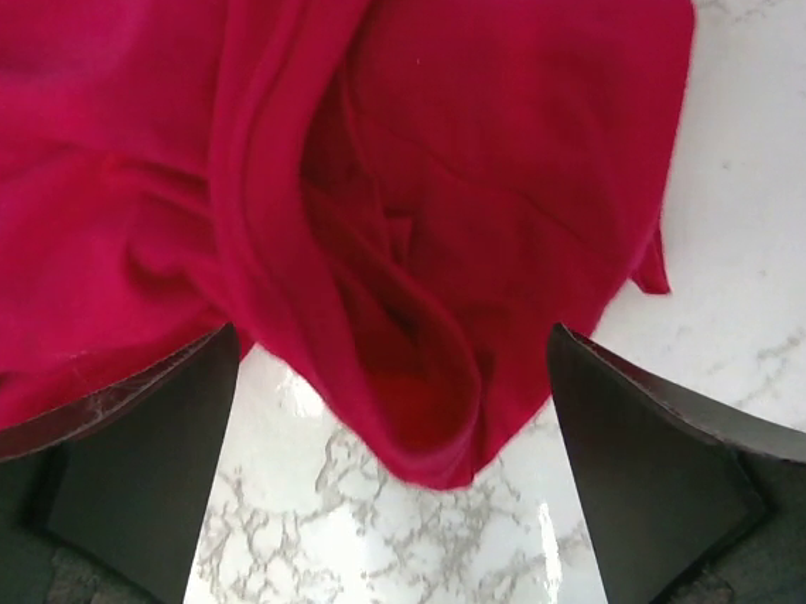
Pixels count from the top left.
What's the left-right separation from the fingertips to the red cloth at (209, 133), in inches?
Around 2.2 in left.

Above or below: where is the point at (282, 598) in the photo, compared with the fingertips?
The point at (282, 598) appears below the fingertips in the photo.

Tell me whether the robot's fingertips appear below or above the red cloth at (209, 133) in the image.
In the image, the robot's fingertips are below the red cloth at (209, 133).

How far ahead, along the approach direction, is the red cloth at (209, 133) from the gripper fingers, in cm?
The red cloth at (209, 133): 6.3 cm.

